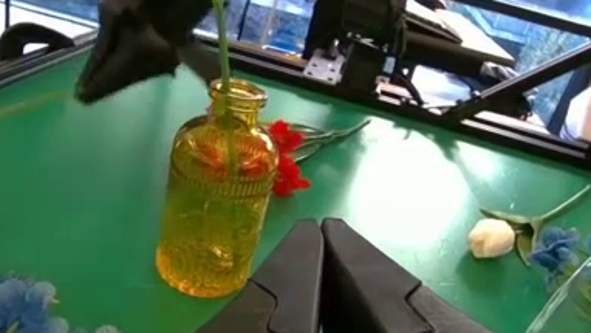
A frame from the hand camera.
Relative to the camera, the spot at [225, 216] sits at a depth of 30 centimetres.
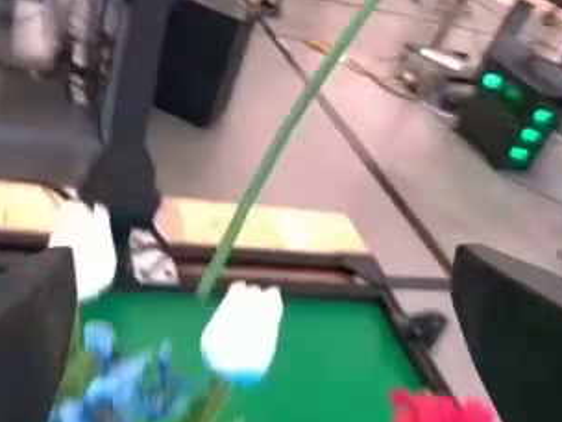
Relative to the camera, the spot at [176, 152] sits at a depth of 247 centimetres.
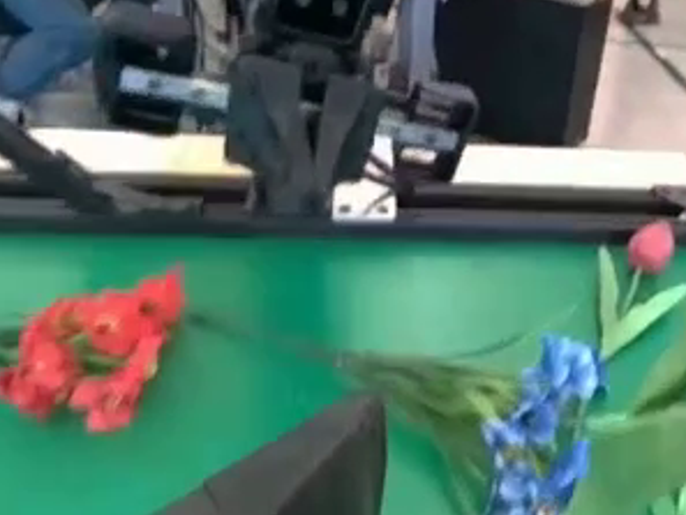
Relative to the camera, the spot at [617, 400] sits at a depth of 44 centimetres.
